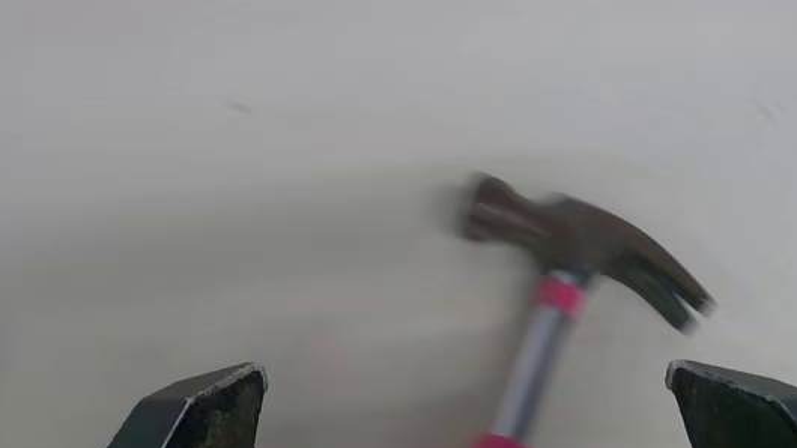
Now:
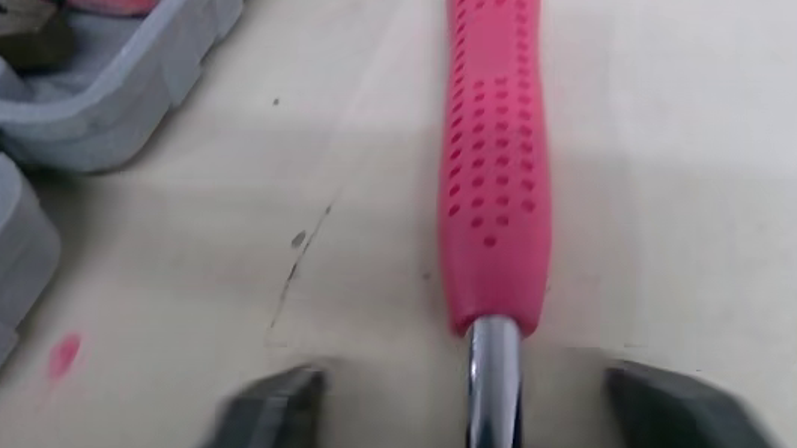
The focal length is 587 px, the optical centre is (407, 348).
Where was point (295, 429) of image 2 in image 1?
on the gripper
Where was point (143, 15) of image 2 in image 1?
out of view
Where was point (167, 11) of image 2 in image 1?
out of view
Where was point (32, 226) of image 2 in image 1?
out of view
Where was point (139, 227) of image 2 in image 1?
out of view
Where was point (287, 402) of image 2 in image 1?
on the gripper
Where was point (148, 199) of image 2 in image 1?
out of view
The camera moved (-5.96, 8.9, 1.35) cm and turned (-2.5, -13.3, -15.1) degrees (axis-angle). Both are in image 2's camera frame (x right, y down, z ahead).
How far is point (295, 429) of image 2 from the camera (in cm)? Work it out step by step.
Same point in image 1: it moves with the camera, so can't triangulate
Depth ~ 8.6 cm
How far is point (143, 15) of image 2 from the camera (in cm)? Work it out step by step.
Same point in image 1: out of view, so can't triangulate
Depth ~ 14.2 cm
